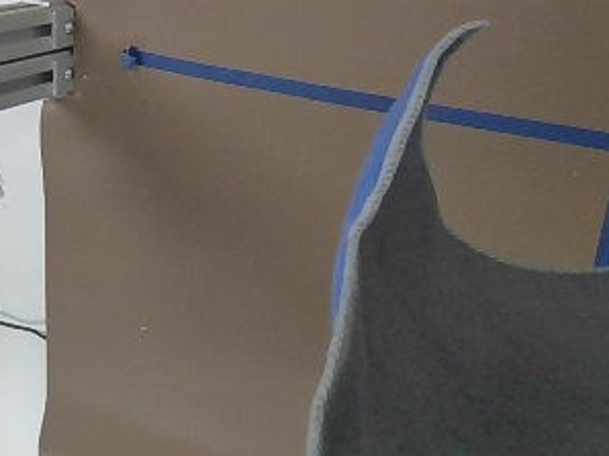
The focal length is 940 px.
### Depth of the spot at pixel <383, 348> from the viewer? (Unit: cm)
Around 23.5 centimetres.

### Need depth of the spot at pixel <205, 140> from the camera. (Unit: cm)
The spot at pixel <205, 140> sits about 64.1 centimetres away.

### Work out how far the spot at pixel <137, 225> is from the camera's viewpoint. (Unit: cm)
Maybe 68.6 centimetres.

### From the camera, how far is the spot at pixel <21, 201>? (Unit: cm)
I'd say 86.7 centimetres.

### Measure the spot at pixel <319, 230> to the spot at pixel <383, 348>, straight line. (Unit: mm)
Somewhere around 392 millimetres.

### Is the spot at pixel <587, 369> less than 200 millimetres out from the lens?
no

